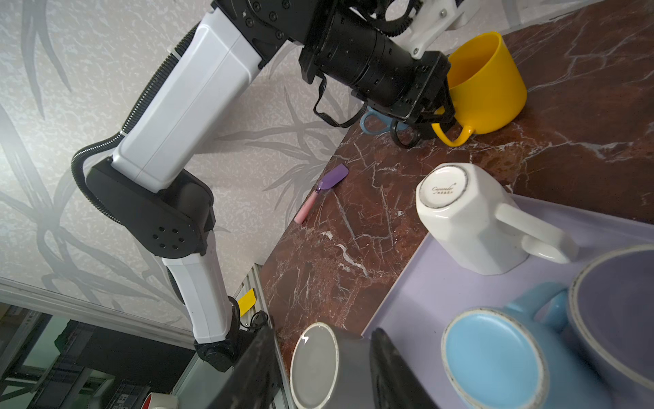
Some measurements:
1. Suppose a toy car drives from the light blue mug at pixel (509,362) straight to the photo's right side. Does it have to cross the middle of the photo?
No
2. Which side should I shove the white faceted mug at pixel (468,212) from, right or left, so it slides out of the frame across the more distant side edge?
Right
3. With y measured upward from the image's bottom edge, which of the white faceted mug at pixel (468,212) or the glossy yellow cylindrical mug at pixel (484,80) comes first when sorting by y descending?
The glossy yellow cylindrical mug
4. The glossy yellow cylindrical mug at pixel (484,80) sits toward which compass direction, west or east, if this photo was taken with the camera level and looking north?
East
5. If you had to point to where the light blue mug at pixel (509,362) isn't, would you point right or left of centre?
Left
